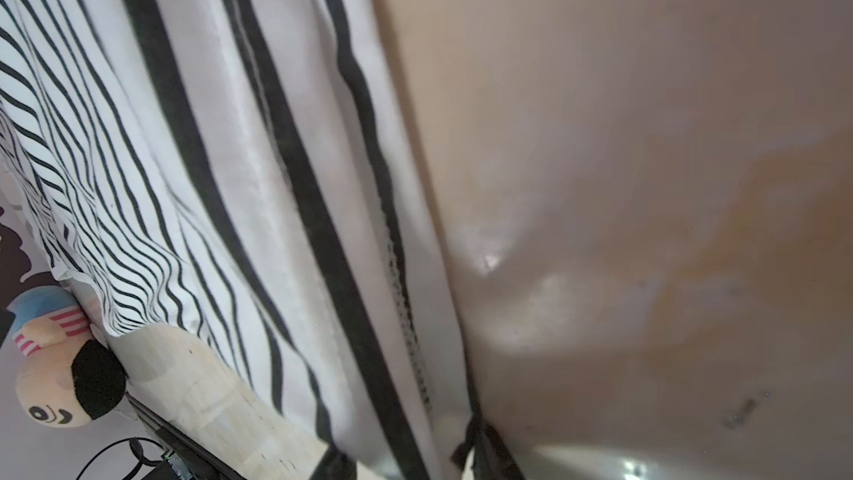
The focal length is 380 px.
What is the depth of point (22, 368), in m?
0.46
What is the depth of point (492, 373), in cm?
8.4
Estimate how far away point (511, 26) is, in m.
0.05
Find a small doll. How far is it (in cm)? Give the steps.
Pixel: (70, 381)
Edges: (13, 301), (95, 418)
Size in pixels = sqrt((95 - 13)**2 + (418 - 301)**2) = 143 px
Actual size ~ 17.0 cm
Distance from the camera = focal length * actual size / size in pixels = 380 * 17.0 / 143 = 45.2 cm
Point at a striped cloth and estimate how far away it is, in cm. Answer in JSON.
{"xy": [154, 46], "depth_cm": 6.4}
